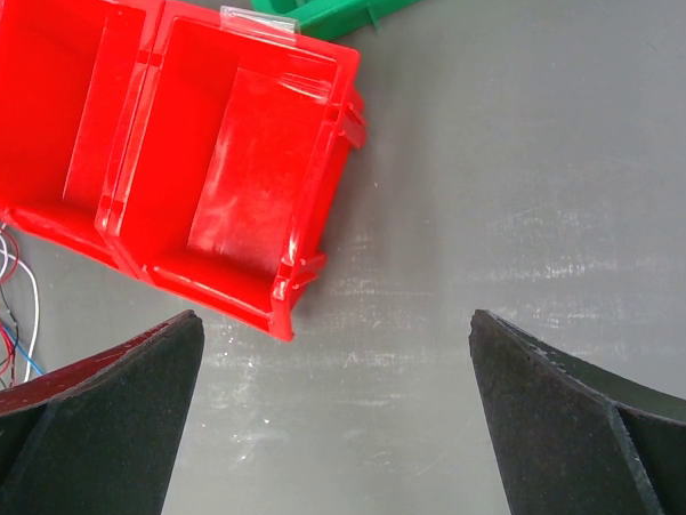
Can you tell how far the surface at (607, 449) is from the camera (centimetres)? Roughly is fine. around 7 cm
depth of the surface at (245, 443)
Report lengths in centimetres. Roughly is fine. around 35 cm
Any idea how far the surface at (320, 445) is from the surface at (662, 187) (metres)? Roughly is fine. around 0.29 m
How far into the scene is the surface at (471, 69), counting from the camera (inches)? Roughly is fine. around 12 in
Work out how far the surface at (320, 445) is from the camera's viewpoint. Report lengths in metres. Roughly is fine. around 0.34 m
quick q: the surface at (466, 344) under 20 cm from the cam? no
